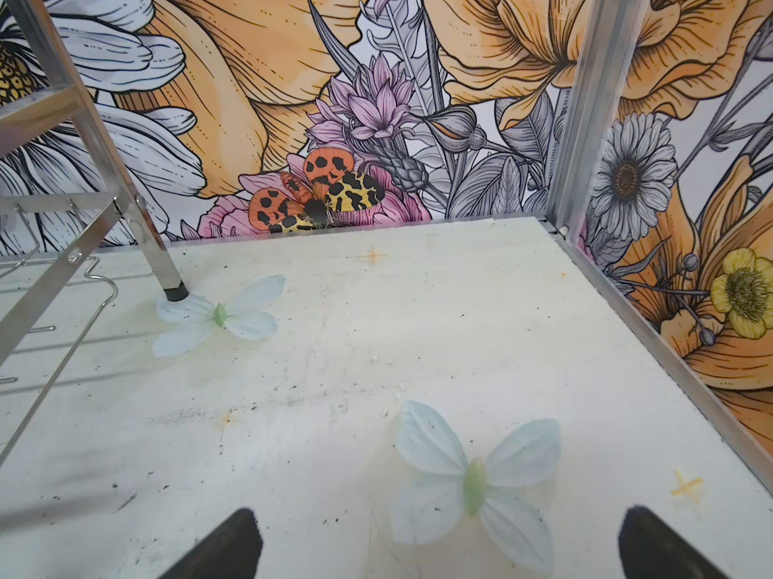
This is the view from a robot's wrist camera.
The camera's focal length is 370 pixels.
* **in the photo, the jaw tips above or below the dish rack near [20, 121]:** Below
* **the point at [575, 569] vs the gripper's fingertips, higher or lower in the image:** Lower
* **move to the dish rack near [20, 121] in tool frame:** Left by 20.4cm, up by 8.7cm, forward by 14.4cm
